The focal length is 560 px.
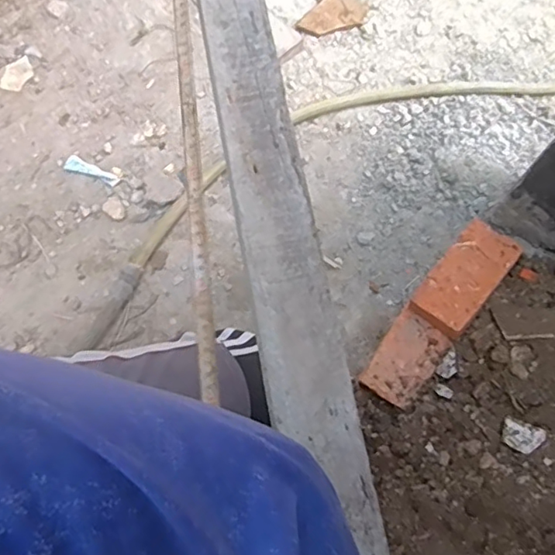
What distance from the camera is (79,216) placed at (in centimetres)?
89.8

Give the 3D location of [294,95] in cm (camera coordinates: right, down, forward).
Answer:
(2.9, -31.9, 98.8)

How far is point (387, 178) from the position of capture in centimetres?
92.6

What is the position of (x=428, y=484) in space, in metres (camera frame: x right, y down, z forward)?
(0.181, 0.248, 0.670)

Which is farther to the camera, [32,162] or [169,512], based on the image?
[32,162]

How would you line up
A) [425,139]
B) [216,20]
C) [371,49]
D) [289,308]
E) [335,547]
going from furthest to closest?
[371,49] → [425,139] → [216,20] → [289,308] → [335,547]

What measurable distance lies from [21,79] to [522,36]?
0.946m

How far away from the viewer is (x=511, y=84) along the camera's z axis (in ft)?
3.386

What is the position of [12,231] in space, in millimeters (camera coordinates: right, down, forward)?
(-420, -73, 883)

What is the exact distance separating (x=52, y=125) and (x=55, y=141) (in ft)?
0.110

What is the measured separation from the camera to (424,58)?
1.058 metres

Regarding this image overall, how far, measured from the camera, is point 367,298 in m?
0.836

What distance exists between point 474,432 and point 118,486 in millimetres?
626

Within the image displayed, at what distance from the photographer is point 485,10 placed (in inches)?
44.48

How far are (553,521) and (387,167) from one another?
569 mm

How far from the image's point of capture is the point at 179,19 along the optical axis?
0.516 m

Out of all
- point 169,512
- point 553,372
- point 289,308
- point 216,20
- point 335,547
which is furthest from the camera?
point 553,372

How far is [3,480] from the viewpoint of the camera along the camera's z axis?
12.1cm

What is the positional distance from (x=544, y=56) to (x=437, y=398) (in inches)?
29.66

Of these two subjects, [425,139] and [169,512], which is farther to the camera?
[425,139]

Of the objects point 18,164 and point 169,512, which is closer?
point 169,512

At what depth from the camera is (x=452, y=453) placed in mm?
680

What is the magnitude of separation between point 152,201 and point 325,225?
282 millimetres
